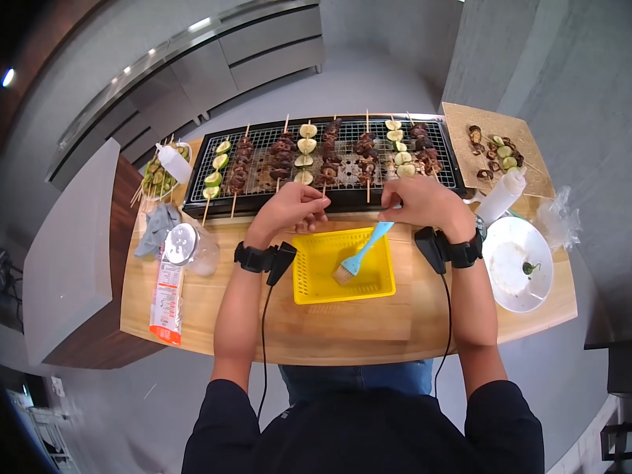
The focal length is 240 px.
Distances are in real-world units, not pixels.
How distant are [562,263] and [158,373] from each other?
6.034ft

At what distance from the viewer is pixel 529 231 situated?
380 millimetres

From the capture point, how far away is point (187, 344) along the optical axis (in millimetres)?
448

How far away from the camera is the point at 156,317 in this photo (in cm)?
46.4

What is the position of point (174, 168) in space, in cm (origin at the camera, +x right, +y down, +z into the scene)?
(-34.1, -15.8, 49.3)

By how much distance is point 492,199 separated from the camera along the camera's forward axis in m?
0.35

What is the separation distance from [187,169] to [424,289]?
0.59 meters

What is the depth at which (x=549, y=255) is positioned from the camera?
34.5cm

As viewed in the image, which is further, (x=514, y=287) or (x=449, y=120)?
(x=449, y=120)

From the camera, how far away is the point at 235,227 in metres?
0.53

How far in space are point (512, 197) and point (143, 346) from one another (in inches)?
63.49

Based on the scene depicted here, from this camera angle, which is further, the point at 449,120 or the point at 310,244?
the point at 449,120

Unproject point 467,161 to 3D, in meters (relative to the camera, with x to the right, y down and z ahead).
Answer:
(0.344, -0.177, 0.463)

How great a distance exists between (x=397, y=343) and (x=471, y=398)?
17.5 centimetres

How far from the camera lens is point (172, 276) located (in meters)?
0.49

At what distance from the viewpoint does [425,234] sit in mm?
305

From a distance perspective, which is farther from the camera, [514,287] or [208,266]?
[208,266]

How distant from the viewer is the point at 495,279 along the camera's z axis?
0.39 metres

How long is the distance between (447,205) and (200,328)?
49.9 centimetres

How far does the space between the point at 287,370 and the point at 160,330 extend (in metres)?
0.34

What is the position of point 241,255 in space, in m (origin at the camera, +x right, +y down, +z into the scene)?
(-0.109, 0.027, 0.341)
